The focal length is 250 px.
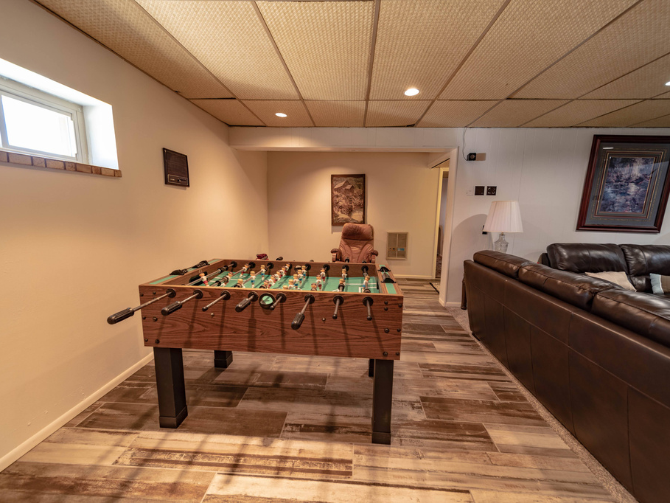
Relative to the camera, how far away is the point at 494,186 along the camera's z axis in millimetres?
3162

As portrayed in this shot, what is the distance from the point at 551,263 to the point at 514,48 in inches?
95.8

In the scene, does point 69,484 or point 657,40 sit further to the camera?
point 657,40

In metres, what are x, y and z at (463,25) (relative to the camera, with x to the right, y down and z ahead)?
(0.73, -1.27, 1.37)

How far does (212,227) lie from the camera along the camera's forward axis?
2968mm

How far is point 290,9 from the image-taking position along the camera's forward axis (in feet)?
4.28

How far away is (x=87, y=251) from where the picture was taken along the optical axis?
1.65 metres

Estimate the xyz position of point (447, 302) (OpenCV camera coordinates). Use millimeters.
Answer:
(1580, 719, 3405)

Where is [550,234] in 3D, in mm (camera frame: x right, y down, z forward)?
(2906, -230, 3224)

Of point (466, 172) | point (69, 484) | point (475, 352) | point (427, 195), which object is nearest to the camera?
point (69, 484)

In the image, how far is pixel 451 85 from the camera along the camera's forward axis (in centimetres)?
205

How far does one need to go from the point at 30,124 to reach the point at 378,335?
7.52ft

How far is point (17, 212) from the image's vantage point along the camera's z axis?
1316 mm

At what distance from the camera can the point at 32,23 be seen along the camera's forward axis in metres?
1.34

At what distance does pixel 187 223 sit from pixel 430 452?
8.84ft

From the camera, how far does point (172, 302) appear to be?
4.50 feet

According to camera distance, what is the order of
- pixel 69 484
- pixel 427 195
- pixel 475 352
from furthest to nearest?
pixel 427 195, pixel 475 352, pixel 69 484

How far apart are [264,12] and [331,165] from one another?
3320 mm

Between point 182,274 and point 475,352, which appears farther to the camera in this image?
point 475,352

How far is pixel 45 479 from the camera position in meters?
1.23

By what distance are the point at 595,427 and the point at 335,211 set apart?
4.12 metres

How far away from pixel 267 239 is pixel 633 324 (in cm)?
477

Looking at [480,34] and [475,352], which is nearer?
[480,34]
